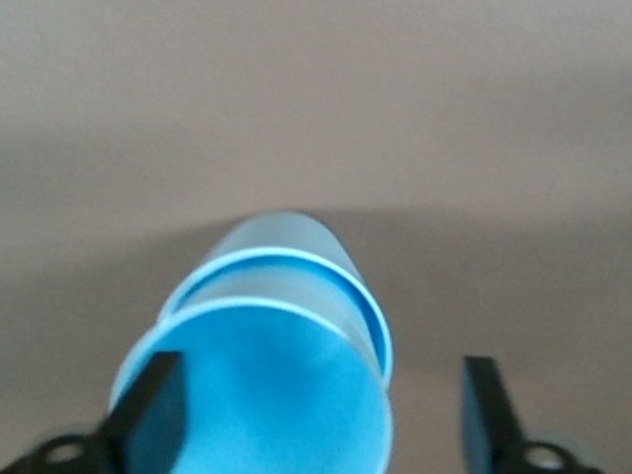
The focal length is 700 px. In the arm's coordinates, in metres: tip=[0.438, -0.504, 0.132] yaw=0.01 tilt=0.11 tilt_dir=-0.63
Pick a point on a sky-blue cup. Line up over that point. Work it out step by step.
Sky-blue cup: pixel (279, 329)
Going straight down, the gripper lands at: (315, 244)
Offset right in the image ~ -0.014 m
Offset up in the image ~ -0.023 m
Image right, in the arm's axes = (cos(yaw), sin(yaw)) = (cos(0.01), sin(0.01)) = (1.000, 0.010)
Image up, in the arm's axes = (-sin(yaw), cos(yaw)) = (-0.010, 1.000)
Move = offset right * image right + offset up * image up = -0.014 * (1.000, 0.010) + (-0.023) * (-0.010, 1.000) = (-0.014, -0.023) m
Target = tip + move = (0.438, -0.504) + (-0.014, -0.023) = (0.424, -0.527) m
Length of the move = sqrt((-0.014)**2 + (-0.023)**2) = 0.027 m
Lined up before moving (within 0.02 m)? 0.027 >= 0.02, so no
